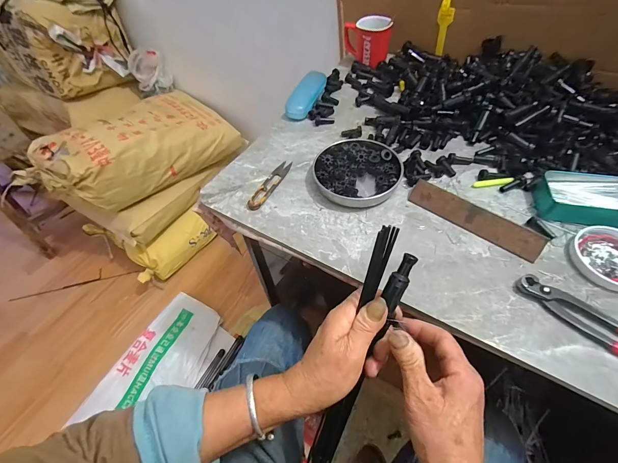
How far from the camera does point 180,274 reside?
4.403 ft

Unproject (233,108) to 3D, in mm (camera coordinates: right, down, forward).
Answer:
(-416, -681, 1691)

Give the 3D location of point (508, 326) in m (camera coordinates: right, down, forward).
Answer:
(0.231, 0.109, 0.355)

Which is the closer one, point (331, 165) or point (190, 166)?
point (331, 165)

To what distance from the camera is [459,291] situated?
0.383 m

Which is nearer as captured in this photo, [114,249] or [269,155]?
[269,155]

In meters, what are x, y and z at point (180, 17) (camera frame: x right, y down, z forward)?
(-0.560, -0.937, 1.337)

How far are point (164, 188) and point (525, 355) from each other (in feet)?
3.887

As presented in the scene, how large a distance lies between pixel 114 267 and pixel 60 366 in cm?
42.3

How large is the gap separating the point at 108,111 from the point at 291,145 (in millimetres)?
1233

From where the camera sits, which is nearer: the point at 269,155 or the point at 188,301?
the point at 269,155

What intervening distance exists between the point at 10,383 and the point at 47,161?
83.5 cm

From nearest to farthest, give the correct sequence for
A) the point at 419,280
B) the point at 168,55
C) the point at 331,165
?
the point at 419,280 → the point at 331,165 → the point at 168,55

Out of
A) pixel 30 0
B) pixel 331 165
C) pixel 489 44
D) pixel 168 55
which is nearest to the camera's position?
pixel 331 165

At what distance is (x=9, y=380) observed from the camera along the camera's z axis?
3.686 ft

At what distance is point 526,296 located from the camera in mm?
371

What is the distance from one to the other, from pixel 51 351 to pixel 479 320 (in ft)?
4.885

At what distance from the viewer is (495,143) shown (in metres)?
0.545

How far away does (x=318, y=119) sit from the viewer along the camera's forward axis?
61.5 centimetres

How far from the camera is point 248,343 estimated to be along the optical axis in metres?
0.581

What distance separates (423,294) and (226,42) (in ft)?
5.263

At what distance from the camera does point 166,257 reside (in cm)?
125.6

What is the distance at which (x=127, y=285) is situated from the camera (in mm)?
1329
